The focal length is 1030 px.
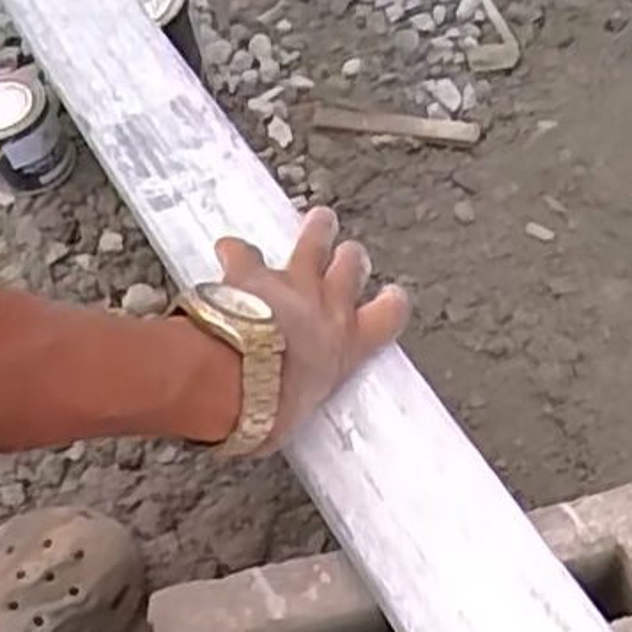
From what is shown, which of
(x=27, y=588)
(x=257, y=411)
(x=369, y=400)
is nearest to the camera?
(x=257, y=411)

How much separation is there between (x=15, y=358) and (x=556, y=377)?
498 mm

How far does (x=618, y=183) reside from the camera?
2.865ft

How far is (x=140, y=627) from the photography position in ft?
2.331

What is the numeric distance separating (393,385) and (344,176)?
402 millimetres

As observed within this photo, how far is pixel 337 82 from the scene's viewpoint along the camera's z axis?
0.957 metres

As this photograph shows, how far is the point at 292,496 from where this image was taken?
76.2 cm

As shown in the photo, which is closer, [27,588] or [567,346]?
[27,588]

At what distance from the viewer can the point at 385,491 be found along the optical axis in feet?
1.642

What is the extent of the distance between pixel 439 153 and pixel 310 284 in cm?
42.4

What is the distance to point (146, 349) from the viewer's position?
425mm

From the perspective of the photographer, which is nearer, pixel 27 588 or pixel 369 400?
pixel 369 400

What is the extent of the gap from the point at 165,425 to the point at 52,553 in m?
0.325

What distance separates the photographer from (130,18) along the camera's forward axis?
732 millimetres

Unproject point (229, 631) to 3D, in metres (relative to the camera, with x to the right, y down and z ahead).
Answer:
(-0.042, 0.155, 0.518)

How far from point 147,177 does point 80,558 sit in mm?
261

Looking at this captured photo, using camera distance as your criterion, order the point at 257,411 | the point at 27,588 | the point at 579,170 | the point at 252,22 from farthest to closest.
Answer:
the point at 252,22, the point at 579,170, the point at 27,588, the point at 257,411

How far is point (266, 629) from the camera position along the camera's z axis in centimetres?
51.8

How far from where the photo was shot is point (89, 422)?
39.7 centimetres

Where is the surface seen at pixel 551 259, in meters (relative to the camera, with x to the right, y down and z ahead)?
(0.196, -0.047, 0.844)

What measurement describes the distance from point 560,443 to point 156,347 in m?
0.413

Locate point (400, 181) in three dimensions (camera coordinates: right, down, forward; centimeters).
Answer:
(7.5, -11.8, 89.6)
